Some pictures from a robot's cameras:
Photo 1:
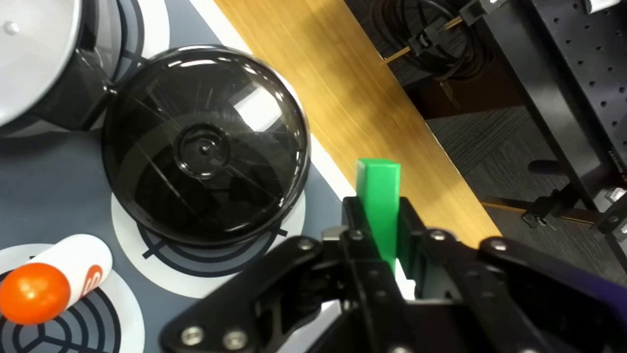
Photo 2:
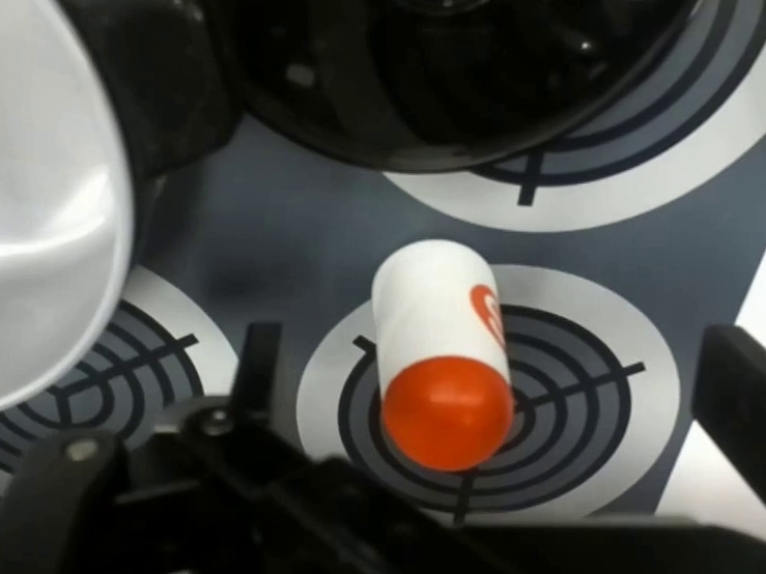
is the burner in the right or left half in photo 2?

Right

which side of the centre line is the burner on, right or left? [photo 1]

Left

